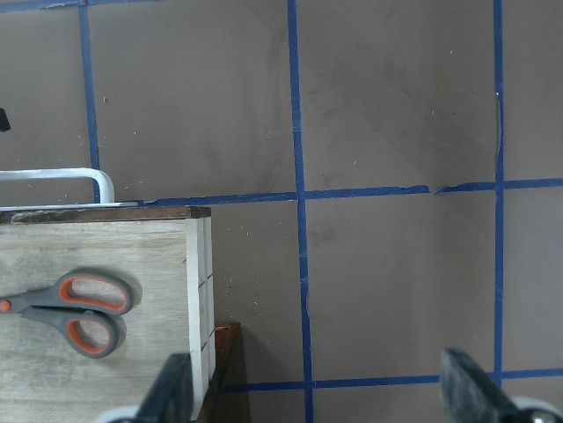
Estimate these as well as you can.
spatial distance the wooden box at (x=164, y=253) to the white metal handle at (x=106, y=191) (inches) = 3
